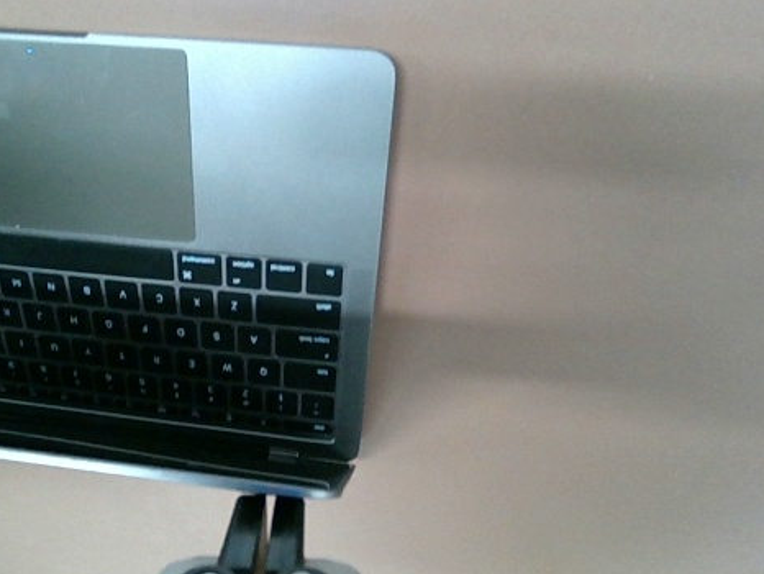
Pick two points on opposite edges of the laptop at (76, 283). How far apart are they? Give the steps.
Actual size ≈ 19.9 cm
Endpoints: (66, 466), (91, 35)
Size in the image = √((91 − 66)² + (466 − 35)²) = 432 px
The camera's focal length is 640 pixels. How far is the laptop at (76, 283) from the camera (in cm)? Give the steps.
Distance = focal length × actual size ÷ size in the image = 640 × 19.9 ÷ 432 = 29.5 cm
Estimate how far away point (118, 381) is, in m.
0.339
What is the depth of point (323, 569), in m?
0.149
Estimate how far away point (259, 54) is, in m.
0.252
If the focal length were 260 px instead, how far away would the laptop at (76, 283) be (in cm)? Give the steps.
Distance = focal length × actual size ÷ size in the image = 260 × 19.9 ÷ 432 = 12.0 cm
